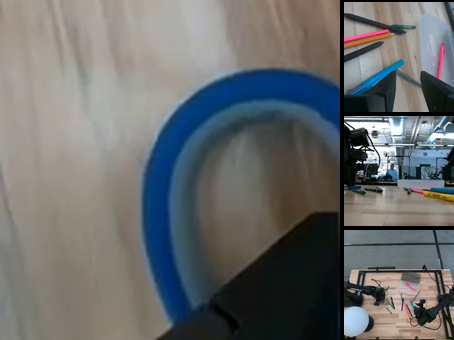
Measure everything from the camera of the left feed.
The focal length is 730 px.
Prompt: Estimate depth: the spot at pixel (x=275, y=122). No need to be exact.
Response: About 4in.

Prompt: For this image, determine the depth of the spot at pixel (x=239, y=136). No need to be exact.
Response: About 4in.

Prompt: What depth does the camera see the spot at pixel (x=304, y=136) at? No need to be exact.
Response: About 4in.

Prompt: How far does the camera sit from the spot at pixel (x=62, y=21)? No need to be exact.
Response: About 5in.

Prompt: Please report the distance between the lens and the spot at pixel (x=55, y=165). No need to be exact.
Response: About 5in.

Prompt: The spot at pixel (x=239, y=136) from the spot at pixel (x=97, y=176), distance? No need to be exact.
Response: About 1in.

Prompt: distance camera the spot at pixel (x=97, y=176)
No need to be exact.
Response: About 5in.

